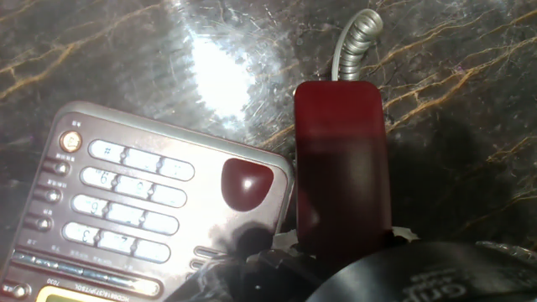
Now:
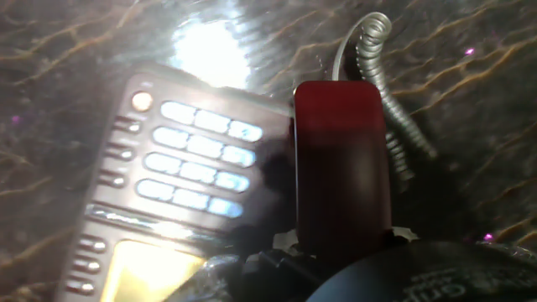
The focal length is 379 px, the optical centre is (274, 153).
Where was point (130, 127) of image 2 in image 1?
[58, 168]
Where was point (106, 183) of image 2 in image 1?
[31, 226]
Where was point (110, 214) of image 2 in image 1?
[34, 258]
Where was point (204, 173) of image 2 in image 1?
[132, 214]
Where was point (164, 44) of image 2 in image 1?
[104, 81]
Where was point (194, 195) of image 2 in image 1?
[120, 238]
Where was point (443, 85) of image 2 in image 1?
[396, 117]
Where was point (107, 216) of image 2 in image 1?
[31, 260]
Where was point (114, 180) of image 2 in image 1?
[39, 224]
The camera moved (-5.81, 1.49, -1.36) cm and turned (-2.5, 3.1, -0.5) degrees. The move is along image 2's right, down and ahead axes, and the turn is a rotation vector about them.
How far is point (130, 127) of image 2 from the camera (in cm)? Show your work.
Same point in image 1: (58, 168)
Lens distortion: small
With the camera's turn undone = (58, 168) rotated by (2.5, -3.1, 0.5) degrees = (30, 150)
Shift in x = 30 - 130 = -100 px
Pixels from centre = 30 - 274 = -244 px
Depth = (focal length × move right - pixels from centre × move ahead) / shift = (379 × (-5.81) - (-244) × (-1.36)) / (-100) = (-2201.99 - 331.84) / (-100) = -2533.83 / (-100) = 25.3 cm
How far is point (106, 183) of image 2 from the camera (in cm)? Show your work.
Same point in image 1: (31, 226)
Lens distortion: small
With the camera's turn undone = (31, 226) rotated by (2.5, -3.1, 0.5) degrees = (2, 209)
Shift in x = 2 - 106 = -104 px
Pixels from centre = 2 - 274 = -272 px
Depth = (focal length × move right - pixels from centre × move ahead) / shift = (379 × (-5.81) - (-272) × (-1.36)) / (-104) = (-2201.99 - 369.92) / (-104) = -2571.91 / (-104) = 24.7 cm
